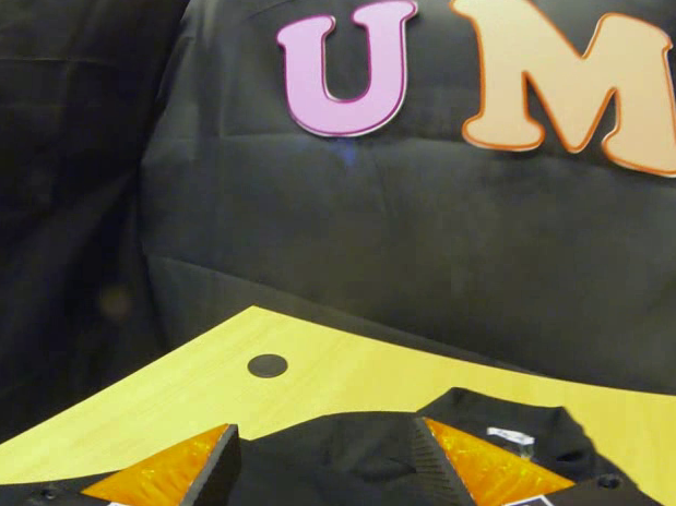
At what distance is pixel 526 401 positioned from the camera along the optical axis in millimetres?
346

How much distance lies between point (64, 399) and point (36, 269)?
1.260ft

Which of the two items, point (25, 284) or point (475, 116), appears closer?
point (475, 116)

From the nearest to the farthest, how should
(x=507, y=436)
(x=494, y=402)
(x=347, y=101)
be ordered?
(x=507, y=436)
(x=494, y=402)
(x=347, y=101)

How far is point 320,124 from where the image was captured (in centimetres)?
58.4

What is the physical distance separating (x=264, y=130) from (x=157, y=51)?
0.53m

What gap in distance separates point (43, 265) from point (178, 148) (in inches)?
17.08

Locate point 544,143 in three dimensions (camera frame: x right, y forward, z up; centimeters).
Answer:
(28.4, 42.3, 18.4)

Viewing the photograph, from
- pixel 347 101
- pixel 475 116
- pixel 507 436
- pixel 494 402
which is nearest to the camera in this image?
pixel 507 436

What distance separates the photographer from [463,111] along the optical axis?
1.562 ft

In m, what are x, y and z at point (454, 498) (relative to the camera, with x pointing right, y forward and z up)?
(0.037, 0.079, -0.080)

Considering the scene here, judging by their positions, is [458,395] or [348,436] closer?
[348,436]

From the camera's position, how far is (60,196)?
0.63m

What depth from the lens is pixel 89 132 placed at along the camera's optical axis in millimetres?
666

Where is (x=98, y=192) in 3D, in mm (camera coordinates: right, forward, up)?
(-573, 731, 194)

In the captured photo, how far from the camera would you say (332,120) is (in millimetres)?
571

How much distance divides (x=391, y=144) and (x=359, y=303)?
12.28 inches

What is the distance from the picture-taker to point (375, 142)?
559 millimetres

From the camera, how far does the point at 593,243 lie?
1.347ft

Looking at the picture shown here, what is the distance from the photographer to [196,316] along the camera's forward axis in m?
0.84

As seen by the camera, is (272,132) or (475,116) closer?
(475,116)

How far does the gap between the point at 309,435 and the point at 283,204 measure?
1.563 ft

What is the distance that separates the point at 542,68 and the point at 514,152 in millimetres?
159
